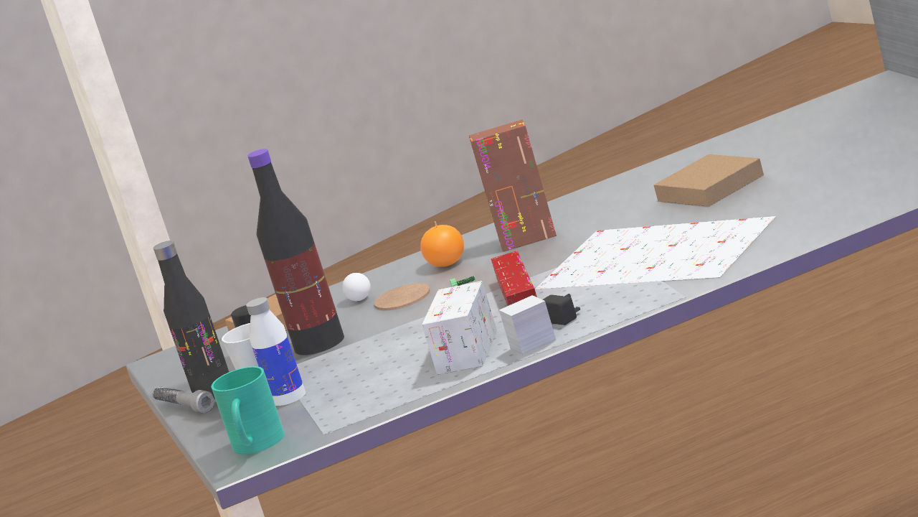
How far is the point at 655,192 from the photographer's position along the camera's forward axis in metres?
3.52

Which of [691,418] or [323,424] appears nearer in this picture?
[323,424]

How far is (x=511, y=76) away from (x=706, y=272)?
3820 millimetres

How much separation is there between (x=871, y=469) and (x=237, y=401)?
74.77 inches

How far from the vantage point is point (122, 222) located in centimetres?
448.5

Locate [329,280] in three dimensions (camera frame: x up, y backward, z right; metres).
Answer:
(-0.063, -6.563, -0.370)

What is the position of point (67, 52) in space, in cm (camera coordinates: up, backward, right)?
(38.8, -431.9, -73.8)

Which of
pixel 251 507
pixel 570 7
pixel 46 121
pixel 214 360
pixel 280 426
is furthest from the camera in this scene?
pixel 570 7

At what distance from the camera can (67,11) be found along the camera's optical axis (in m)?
4.23

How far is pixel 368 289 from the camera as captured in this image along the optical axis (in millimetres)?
3464

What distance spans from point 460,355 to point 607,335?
19.9 centimetres

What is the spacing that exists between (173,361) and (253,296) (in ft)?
10.20

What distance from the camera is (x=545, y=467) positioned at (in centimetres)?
496.0

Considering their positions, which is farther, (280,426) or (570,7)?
(570,7)

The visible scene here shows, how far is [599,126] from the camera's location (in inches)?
281.64

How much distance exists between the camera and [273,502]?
519.3cm

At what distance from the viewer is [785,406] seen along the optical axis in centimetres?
490.5
